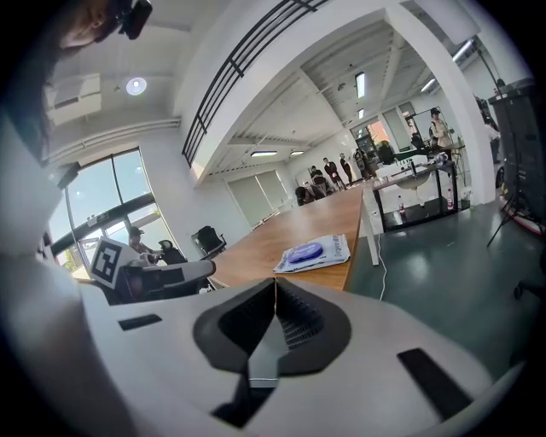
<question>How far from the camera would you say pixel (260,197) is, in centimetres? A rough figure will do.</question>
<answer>It's 537 cm away.</answer>
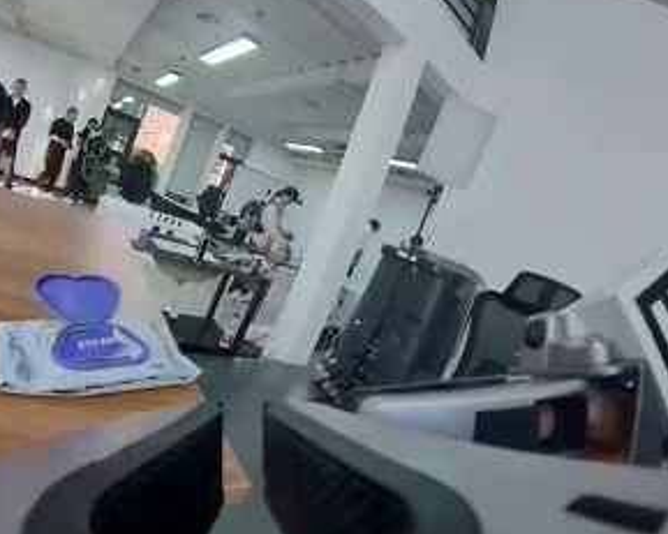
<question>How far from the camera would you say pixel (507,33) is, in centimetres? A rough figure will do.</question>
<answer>It's 262 cm away.</answer>
